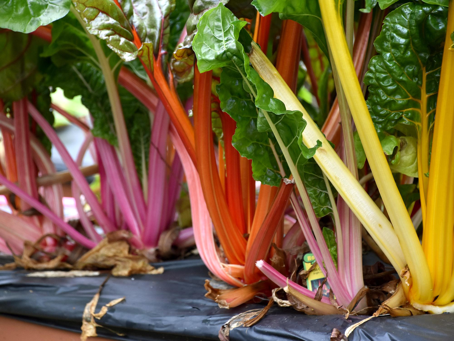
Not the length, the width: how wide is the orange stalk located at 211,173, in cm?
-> 1.9cm
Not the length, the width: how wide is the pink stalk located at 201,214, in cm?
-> 1.7cm
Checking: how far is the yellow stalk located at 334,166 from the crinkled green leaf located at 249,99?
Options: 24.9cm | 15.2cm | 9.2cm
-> 9.2cm
